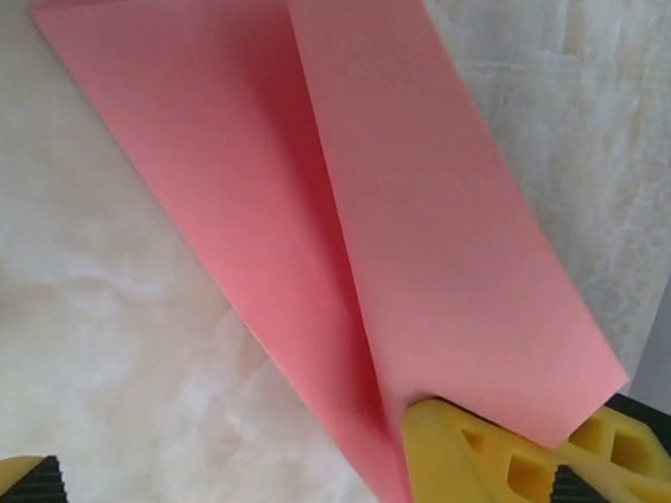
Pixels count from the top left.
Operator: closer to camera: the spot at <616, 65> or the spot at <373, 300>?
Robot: Looks like the spot at <373, 300>.
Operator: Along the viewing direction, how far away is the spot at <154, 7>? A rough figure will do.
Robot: Around 12 cm.
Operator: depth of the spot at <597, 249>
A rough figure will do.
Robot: 44 cm.
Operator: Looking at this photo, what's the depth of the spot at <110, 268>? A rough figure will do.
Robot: The spot at <110, 268> sits about 13 cm away.
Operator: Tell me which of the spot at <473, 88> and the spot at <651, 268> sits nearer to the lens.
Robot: The closer one is the spot at <473, 88>.
